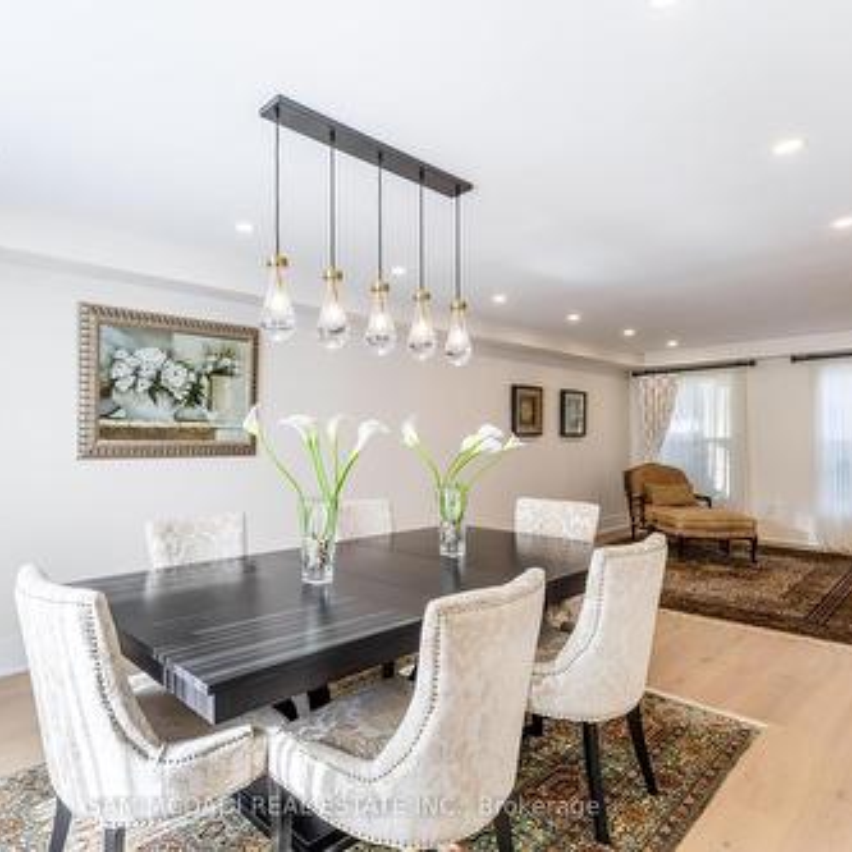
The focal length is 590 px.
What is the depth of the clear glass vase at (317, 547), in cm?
217.0
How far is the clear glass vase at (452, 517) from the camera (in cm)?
266.0
